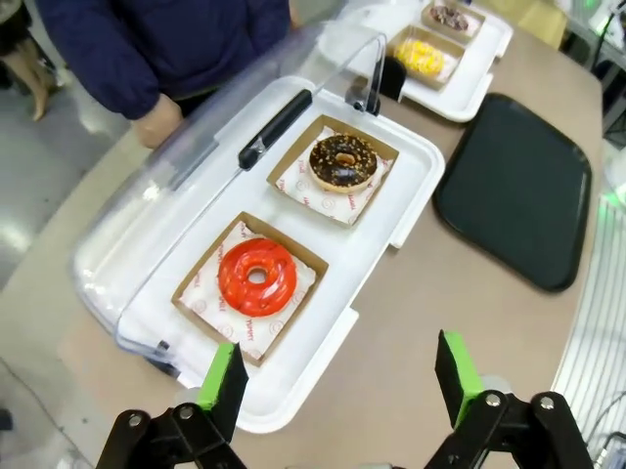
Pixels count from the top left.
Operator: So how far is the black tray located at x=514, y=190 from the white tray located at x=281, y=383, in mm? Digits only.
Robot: 452
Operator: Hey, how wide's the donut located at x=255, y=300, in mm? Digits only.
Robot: 88
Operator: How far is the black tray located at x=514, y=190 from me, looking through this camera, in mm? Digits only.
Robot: 505
